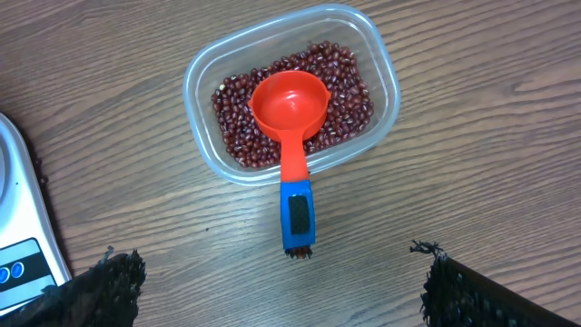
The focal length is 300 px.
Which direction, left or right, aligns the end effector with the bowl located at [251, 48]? left
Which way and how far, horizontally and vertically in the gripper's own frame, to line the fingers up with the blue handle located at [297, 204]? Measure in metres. 0.01 m to the right, 0.04 m down
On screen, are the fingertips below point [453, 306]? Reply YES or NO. NO
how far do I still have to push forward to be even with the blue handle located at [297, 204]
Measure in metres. 0.10 m
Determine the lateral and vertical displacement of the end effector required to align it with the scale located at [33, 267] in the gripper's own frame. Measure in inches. 10 in to the left, 5 in down
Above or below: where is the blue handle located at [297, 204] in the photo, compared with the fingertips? above
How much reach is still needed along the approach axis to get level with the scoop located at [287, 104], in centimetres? 19 cm
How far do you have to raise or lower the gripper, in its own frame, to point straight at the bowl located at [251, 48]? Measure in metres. 0.06 m up
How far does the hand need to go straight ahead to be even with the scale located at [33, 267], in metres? 0.14 m
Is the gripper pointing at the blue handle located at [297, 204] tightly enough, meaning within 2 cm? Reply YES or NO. NO
